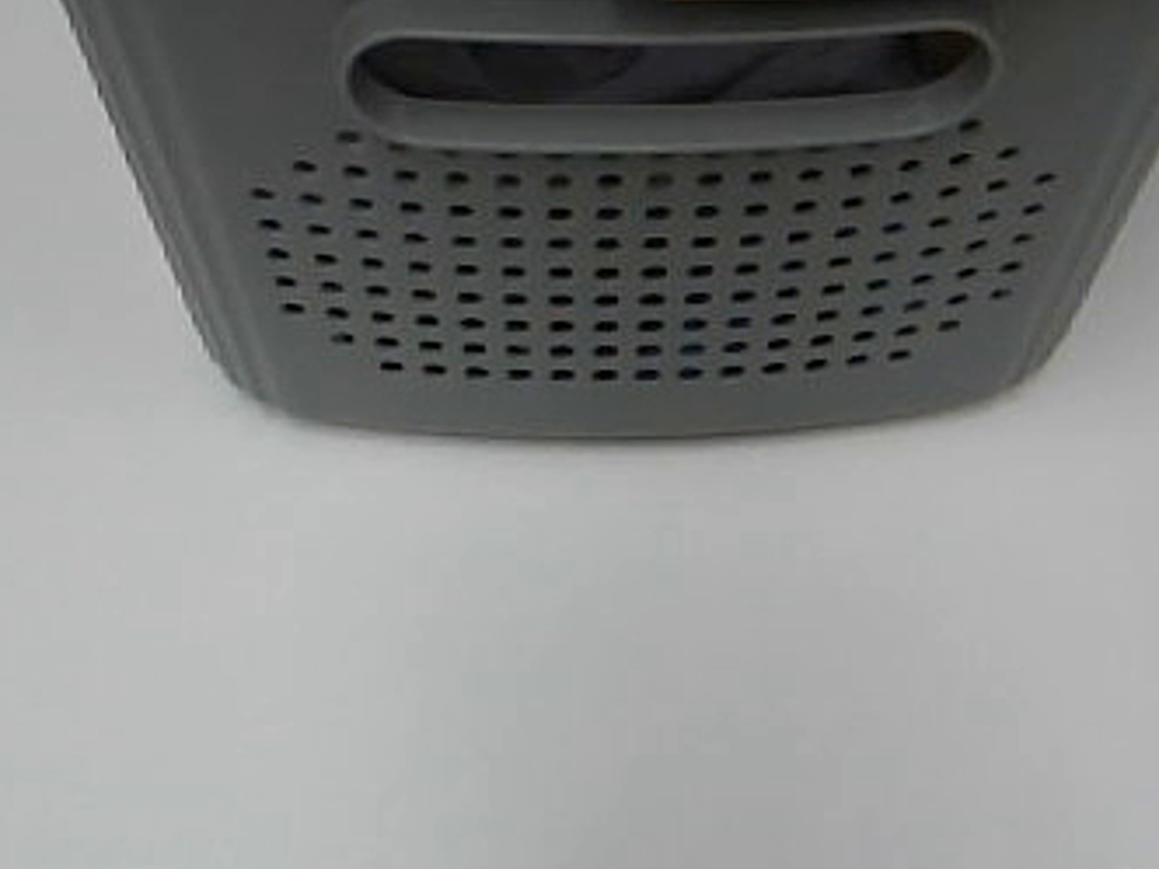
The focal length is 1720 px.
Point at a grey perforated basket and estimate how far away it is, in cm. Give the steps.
Position in the image: (406, 263)
Endpoints: (127, 148), (1153, 148)
Size in the image = 1153 − 127 = 1026 px
Actual size ≈ 21.5 cm
Depth = focal length × actual size / size in the image = 1720 × 21.5 / 1026 = 36.0 cm
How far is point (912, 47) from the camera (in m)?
0.343
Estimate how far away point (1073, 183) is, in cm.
36.7
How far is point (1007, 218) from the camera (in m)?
0.374
